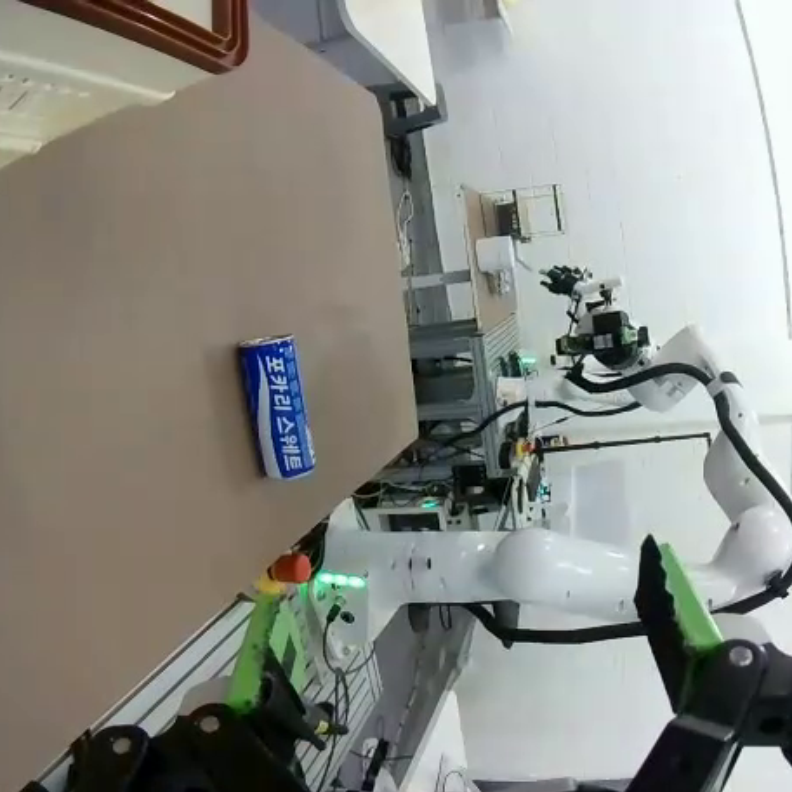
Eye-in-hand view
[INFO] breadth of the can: 52 mm
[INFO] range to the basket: 164 mm
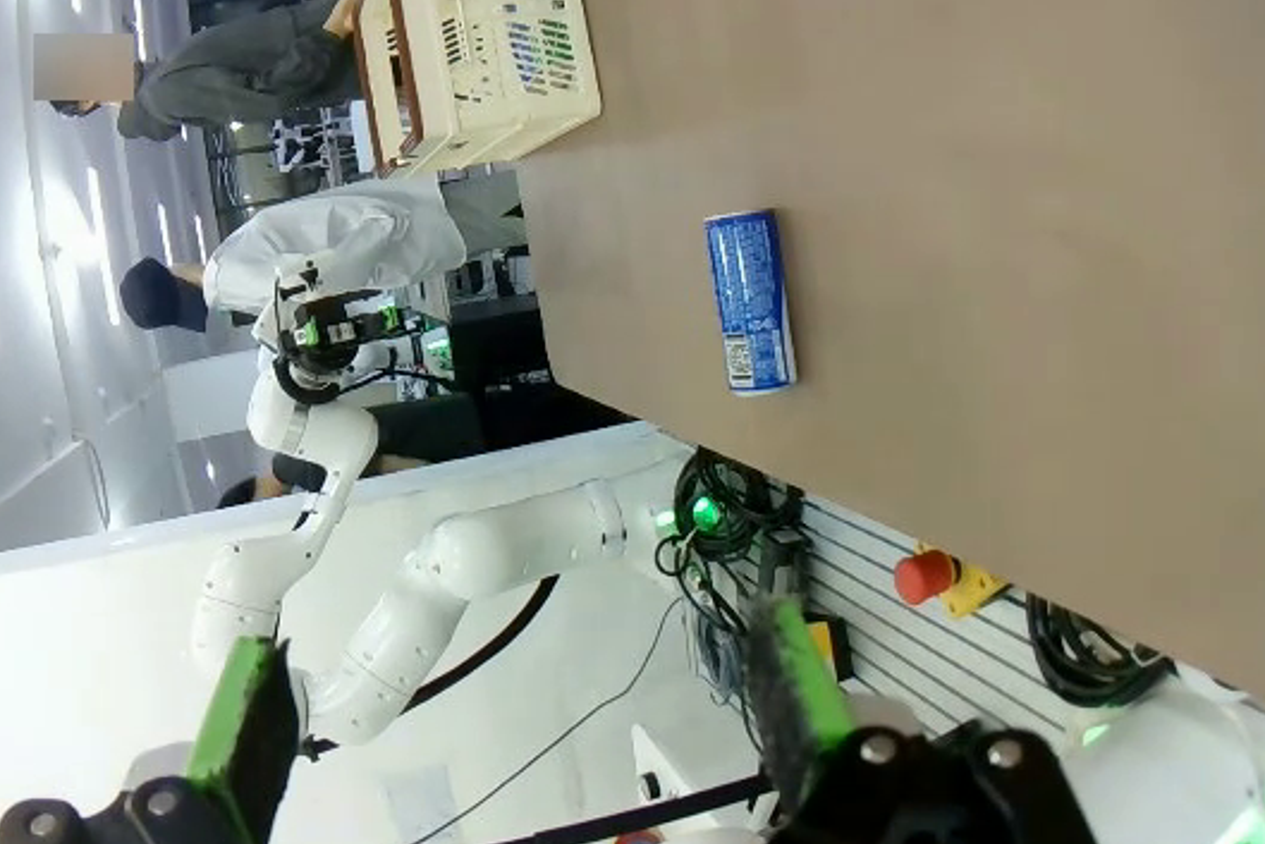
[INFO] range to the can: 616 mm
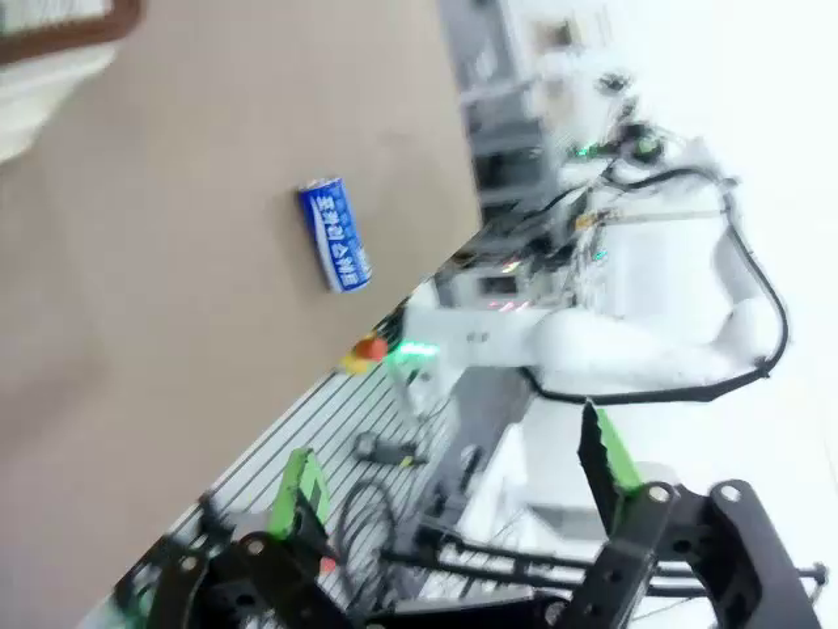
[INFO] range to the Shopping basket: 146 mm
